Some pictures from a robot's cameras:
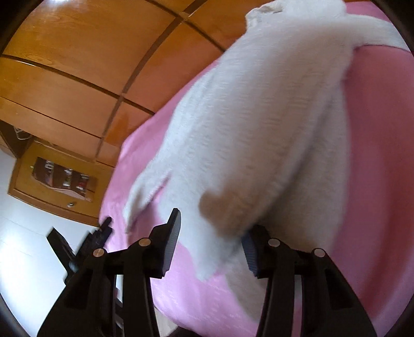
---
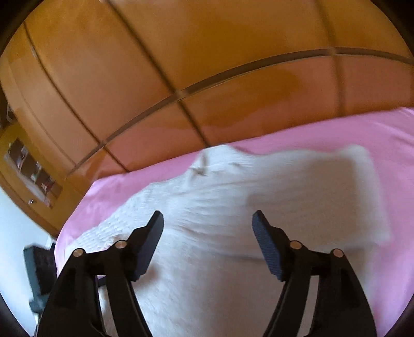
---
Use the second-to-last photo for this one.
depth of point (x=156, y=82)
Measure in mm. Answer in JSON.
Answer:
{"answer_mm": 446}
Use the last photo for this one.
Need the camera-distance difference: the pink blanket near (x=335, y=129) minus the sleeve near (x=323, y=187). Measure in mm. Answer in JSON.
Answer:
{"answer_mm": 46}
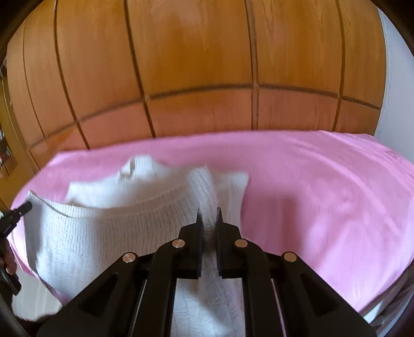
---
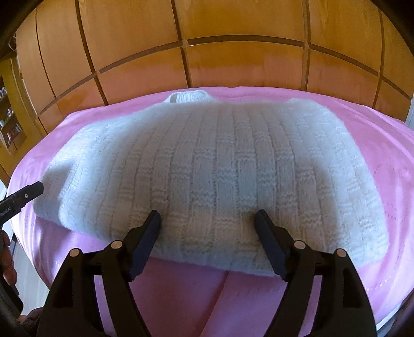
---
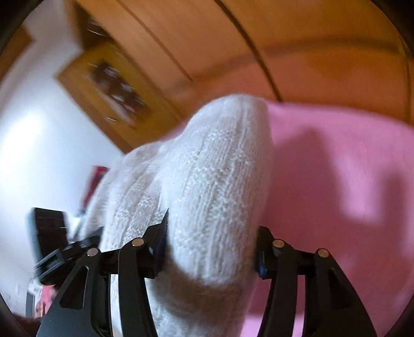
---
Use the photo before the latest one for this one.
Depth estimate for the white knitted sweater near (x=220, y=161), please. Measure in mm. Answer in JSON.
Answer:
{"answer_mm": 131}
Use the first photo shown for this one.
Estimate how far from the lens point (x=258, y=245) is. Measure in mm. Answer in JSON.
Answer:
{"answer_mm": 80}
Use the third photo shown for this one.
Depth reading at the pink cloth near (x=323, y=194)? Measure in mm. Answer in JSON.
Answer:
{"answer_mm": 256}
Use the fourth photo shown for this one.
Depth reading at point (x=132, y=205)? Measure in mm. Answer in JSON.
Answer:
{"answer_mm": 125}
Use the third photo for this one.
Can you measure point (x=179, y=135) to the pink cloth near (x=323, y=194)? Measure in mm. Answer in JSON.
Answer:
{"answer_mm": 497}
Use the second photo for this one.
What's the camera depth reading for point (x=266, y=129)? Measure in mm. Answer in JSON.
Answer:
{"answer_mm": 378}
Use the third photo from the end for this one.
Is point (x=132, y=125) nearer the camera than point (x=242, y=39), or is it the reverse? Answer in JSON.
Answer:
{"answer": "point (x=242, y=39)"}
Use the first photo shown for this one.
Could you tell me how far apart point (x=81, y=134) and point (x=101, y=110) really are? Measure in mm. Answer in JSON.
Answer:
{"answer_mm": 277}
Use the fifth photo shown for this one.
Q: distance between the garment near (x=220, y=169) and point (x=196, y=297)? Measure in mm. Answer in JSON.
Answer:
{"answer_mm": 81}
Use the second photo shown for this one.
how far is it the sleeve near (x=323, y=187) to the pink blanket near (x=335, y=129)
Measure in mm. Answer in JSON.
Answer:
{"answer_mm": 139}
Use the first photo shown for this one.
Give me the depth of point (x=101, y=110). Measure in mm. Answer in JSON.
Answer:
{"answer_mm": 526}
